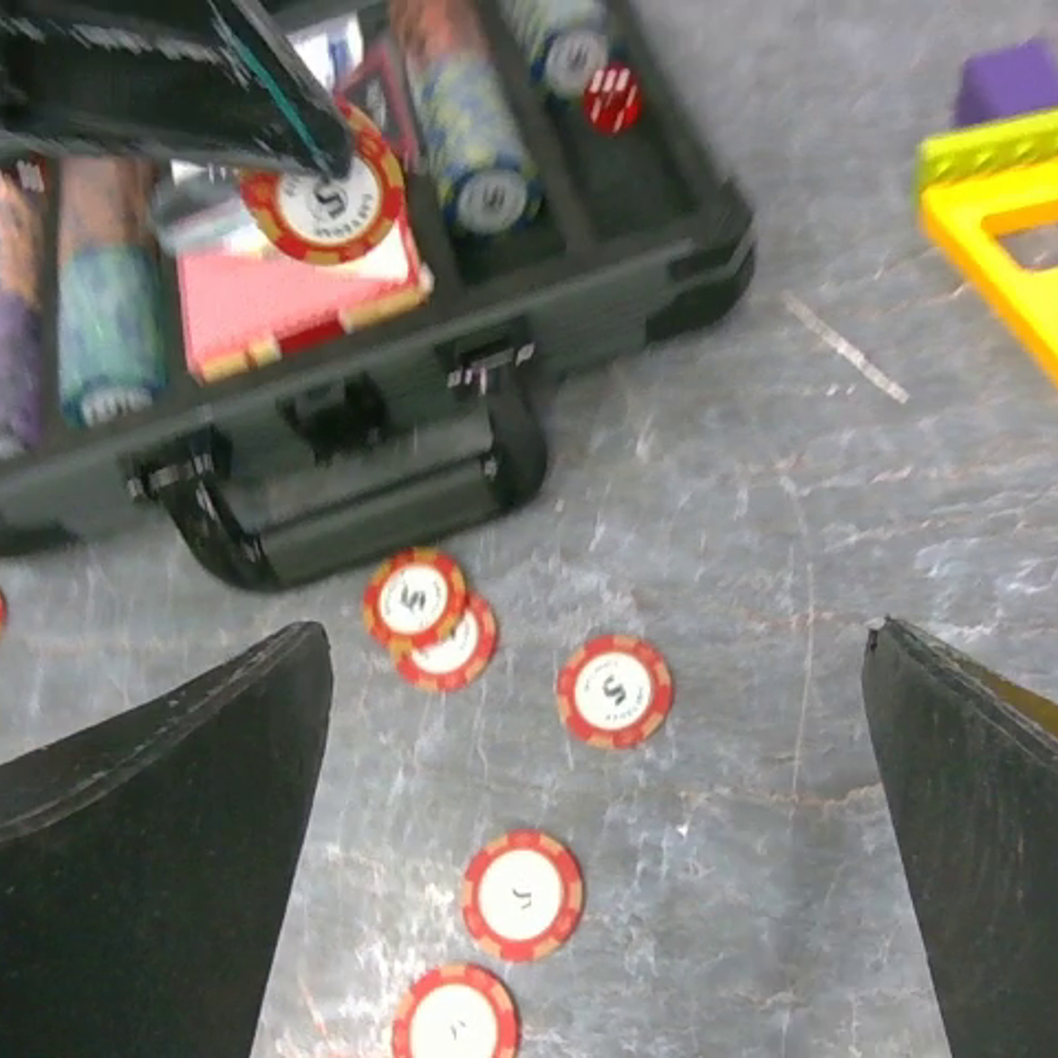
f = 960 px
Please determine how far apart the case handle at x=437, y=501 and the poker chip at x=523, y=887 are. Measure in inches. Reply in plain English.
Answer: Straight-line distance, the case handle at x=437, y=501 to the poker chip at x=523, y=887: 5.5 in.
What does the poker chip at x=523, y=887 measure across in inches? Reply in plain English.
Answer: The estimated width of the poker chip at x=523, y=887 is 1.5 in.
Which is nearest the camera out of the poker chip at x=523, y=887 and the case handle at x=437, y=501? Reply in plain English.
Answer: Between the poker chip at x=523, y=887 and the case handle at x=437, y=501, the one more in the foreground is the poker chip.
